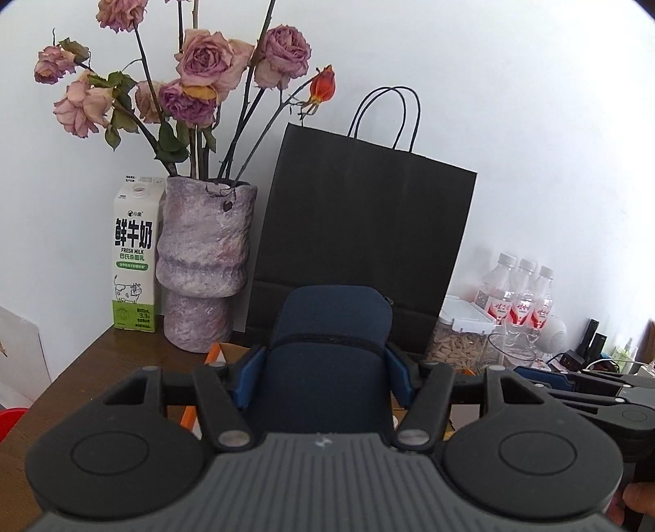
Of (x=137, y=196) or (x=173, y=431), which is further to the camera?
(x=137, y=196)

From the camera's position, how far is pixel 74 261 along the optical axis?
1.514ft

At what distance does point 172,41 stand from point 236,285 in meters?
0.443

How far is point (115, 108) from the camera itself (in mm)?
251

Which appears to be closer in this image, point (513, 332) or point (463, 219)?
point (463, 219)

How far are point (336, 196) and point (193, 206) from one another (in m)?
0.173

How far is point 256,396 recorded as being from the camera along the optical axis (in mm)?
112

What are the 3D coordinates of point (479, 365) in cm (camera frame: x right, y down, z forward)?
(24.1, 14.2, 42.0)

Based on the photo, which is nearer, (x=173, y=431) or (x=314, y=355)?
(x=173, y=431)

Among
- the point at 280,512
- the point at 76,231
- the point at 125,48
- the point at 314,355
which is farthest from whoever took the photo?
the point at 76,231

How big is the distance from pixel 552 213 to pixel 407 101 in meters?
0.369

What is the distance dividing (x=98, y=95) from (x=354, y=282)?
37.8 centimetres

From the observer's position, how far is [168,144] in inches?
12.25

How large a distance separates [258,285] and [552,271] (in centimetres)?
54.2

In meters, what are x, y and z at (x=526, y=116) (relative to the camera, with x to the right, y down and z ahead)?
(0.384, -0.300, 0.430)

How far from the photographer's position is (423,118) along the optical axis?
43.2 cm

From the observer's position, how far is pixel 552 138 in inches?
17.41

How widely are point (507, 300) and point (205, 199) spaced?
19.89 inches

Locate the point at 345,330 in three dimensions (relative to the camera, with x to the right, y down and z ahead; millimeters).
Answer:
(9, 25, 133)

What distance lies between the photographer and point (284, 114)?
1.360 feet

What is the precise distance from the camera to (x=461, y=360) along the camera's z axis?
43.1 centimetres

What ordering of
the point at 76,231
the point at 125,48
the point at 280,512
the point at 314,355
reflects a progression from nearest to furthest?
the point at 280,512, the point at 314,355, the point at 125,48, the point at 76,231

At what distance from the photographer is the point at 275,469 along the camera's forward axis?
4.9cm
